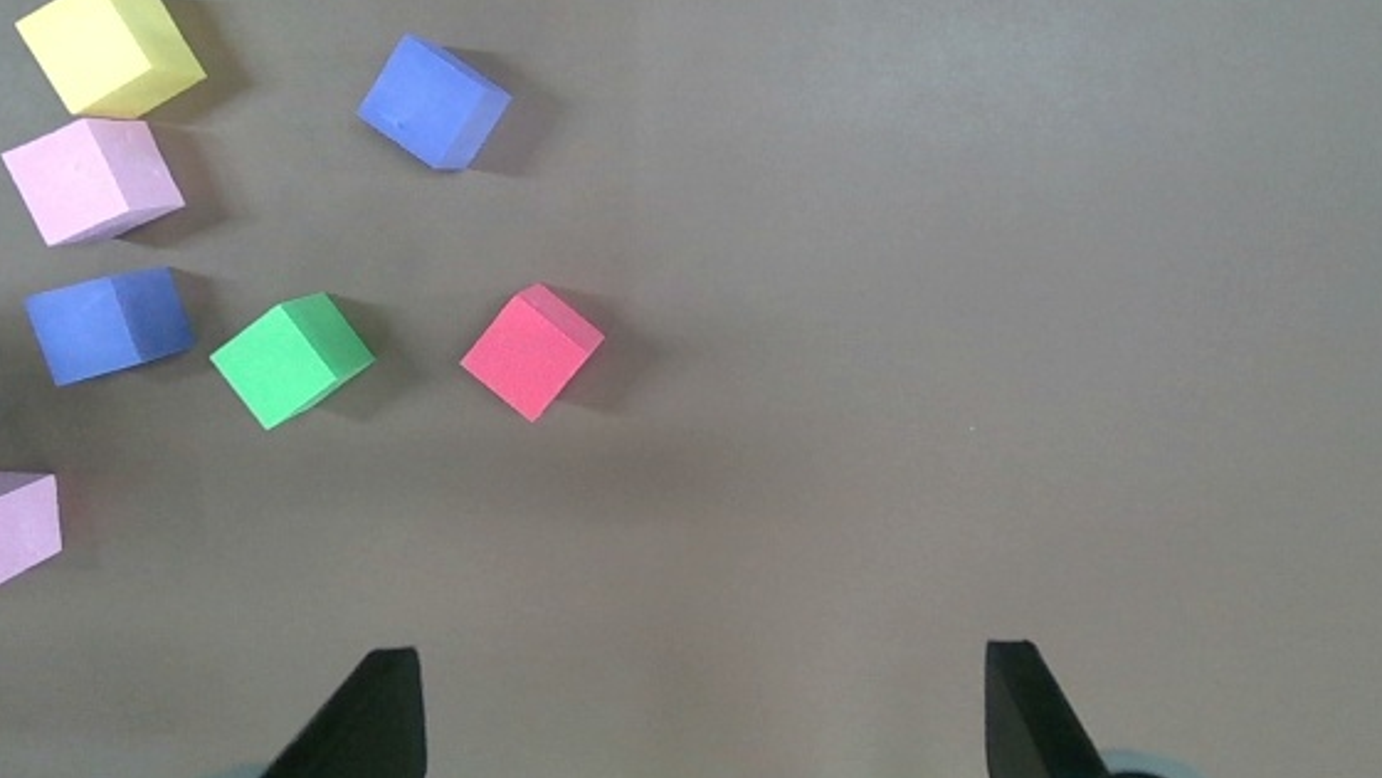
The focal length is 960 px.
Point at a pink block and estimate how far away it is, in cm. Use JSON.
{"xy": [90, 179], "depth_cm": 59.5}
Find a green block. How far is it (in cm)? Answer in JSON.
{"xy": [299, 351], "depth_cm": 60.8}
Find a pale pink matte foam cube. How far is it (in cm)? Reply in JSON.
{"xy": [13, 505], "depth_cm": 64.1}
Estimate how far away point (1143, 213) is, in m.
0.65
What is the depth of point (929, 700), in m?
0.70
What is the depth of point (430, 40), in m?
0.64
